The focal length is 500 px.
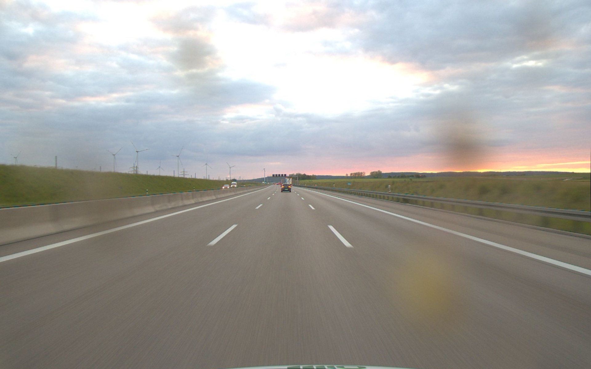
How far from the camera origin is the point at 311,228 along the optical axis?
1687 centimetres

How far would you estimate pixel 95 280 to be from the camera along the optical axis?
7787mm

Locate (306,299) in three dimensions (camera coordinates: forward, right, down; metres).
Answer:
(6.55, 0.08, 1.48)

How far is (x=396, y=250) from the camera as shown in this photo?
11338mm

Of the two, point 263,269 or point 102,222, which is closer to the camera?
point 263,269

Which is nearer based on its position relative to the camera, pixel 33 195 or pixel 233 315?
pixel 233 315

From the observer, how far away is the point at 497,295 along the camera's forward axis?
6.89 meters

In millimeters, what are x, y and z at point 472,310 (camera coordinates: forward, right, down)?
(6017, 2082, 1489)

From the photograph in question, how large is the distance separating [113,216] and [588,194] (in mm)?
18918

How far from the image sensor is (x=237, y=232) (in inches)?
598

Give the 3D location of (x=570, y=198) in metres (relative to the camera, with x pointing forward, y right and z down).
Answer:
(20.82, 11.32, 0.67)

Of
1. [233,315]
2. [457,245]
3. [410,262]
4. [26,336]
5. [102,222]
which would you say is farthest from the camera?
[102,222]

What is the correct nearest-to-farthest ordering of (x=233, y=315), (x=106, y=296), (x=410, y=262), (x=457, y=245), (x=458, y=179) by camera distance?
(x=233, y=315), (x=106, y=296), (x=410, y=262), (x=457, y=245), (x=458, y=179)

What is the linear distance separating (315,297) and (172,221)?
1323 centimetres

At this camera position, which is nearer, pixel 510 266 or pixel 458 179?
pixel 510 266

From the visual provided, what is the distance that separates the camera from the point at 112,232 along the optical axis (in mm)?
15144

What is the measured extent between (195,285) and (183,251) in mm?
3611

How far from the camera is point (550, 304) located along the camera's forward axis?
250 inches

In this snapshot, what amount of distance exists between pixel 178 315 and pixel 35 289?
8.75ft

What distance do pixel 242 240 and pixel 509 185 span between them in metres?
20.0

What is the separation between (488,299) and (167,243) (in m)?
8.27

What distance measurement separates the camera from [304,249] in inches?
453

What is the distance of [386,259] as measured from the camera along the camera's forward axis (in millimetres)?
10115
